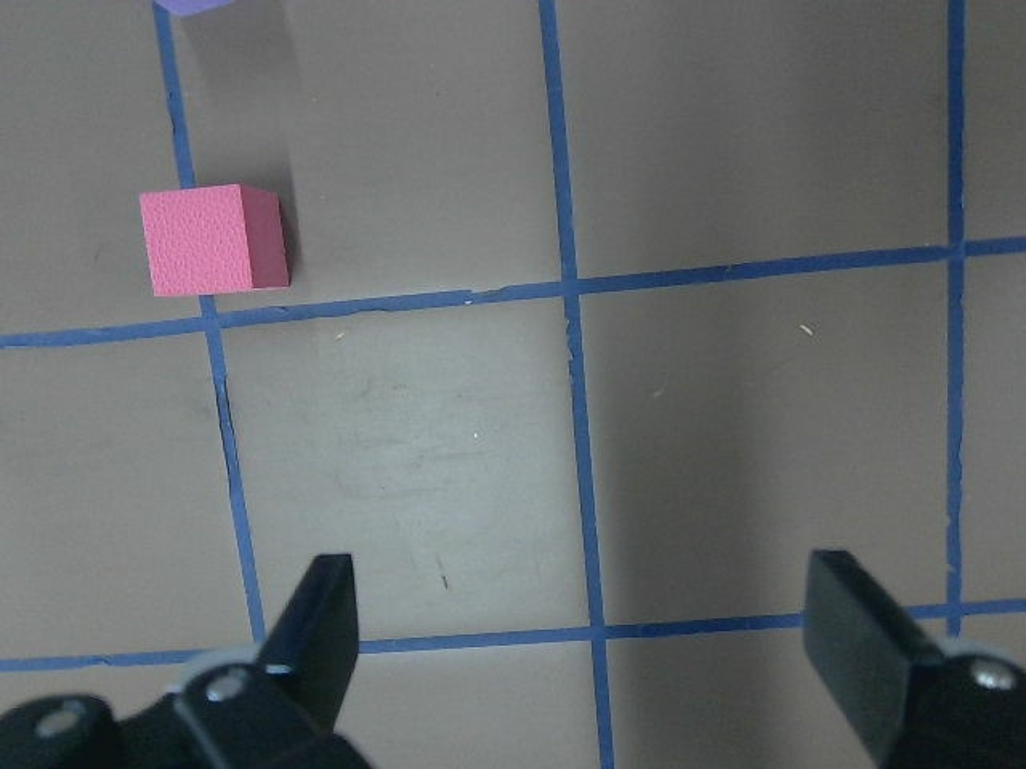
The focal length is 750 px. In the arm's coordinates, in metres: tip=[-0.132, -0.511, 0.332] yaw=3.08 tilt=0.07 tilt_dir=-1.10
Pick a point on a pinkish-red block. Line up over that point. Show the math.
Pinkish-red block: pixel (215, 241)
Where the gripper would land: (573, 365)
Gap right in the image ≈ -0.206 m
Gap up in the image ≈ 0.081 m
Image right, in the arm's axes = (cos(yaw), sin(yaw)) = (cos(3.08), sin(3.08)) = (-0.998, 0.062)
Image up, in the arm's axes = (-sin(yaw), cos(yaw)) = (-0.062, -0.998)
Move = gap right × image right + gap up × image up = -0.206 × (-0.998, 0.062) + 0.081 × (-0.062, -0.998) = (0.201, -0.094) m
New position = tip + move = (-0.132, -0.511) + (0.201, -0.094) = (0.069, -0.605) m
Length of the move = √(0.201² + (-0.094)²) = 0.222 m
Lined up to begin with (within 0.02 m)? 0.222 ≥ 0.02, so no
